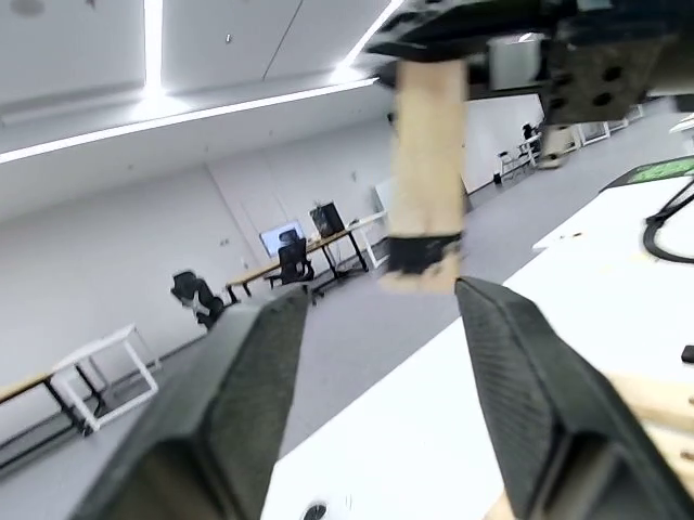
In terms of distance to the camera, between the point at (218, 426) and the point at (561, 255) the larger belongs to the point at (561, 255).
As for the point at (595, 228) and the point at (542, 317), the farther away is the point at (595, 228).
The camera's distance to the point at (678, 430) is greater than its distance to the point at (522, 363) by 19.5 cm.
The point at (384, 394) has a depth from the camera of 50.5 cm.
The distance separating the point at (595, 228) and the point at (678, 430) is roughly 59.1 cm.
